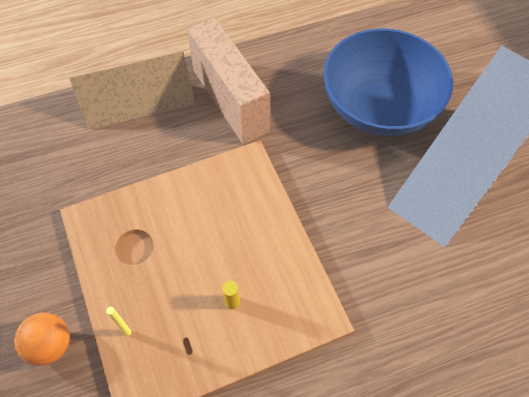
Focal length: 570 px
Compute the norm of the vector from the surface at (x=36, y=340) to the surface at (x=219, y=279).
~16 centimetres.
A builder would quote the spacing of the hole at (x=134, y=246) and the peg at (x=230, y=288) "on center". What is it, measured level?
~11 centimetres.
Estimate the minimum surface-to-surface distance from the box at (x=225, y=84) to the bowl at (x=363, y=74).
~6 centimetres.
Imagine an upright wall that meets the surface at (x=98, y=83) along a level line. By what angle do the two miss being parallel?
~26°.
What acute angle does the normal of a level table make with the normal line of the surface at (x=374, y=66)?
~44°.
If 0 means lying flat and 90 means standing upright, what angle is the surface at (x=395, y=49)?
~64°.
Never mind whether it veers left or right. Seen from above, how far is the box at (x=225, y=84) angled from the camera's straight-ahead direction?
~30°.
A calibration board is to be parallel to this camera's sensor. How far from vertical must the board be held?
~62°.
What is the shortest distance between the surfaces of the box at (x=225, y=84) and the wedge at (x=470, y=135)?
~14 centimetres.
